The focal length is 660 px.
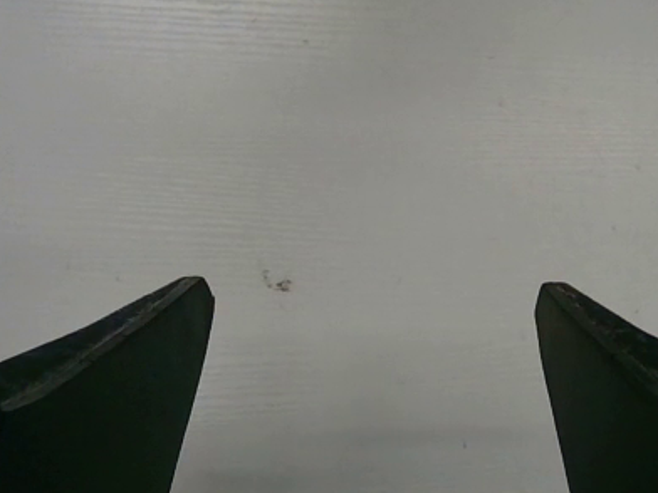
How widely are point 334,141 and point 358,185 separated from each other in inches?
1.04

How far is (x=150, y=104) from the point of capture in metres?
0.340

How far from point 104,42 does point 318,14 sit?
10.7cm

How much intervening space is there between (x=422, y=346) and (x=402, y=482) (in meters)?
0.081

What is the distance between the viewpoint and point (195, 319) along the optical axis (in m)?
0.144

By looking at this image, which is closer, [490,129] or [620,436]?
[620,436]

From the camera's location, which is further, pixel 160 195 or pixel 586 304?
pixel 160 195

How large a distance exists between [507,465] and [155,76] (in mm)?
294

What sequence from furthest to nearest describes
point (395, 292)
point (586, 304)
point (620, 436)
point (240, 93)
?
point (395, 292) → point (240, 93) → point (586, 304) → point (620, 436)

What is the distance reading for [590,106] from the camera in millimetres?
361

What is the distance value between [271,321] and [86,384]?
265mm

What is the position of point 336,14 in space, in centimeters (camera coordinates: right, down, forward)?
(0.4, -12.2, 34.2)

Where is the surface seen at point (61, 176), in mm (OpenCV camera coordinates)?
(-133, -35, 340)

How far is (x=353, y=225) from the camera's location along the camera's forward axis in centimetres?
35.8

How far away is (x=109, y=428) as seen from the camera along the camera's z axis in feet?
0.342

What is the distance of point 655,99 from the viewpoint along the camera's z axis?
36.5 cm

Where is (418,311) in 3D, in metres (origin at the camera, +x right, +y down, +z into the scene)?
(0.051, 0.036, 0.368)

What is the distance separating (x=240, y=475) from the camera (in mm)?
370

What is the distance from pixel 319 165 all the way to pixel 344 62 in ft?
0.183

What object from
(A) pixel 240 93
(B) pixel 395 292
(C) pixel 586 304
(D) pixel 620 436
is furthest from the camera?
(B) pixel 395 292

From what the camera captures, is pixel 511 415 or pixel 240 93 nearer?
pixel 240 93

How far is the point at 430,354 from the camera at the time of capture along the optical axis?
0.372m

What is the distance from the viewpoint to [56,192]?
0.341m
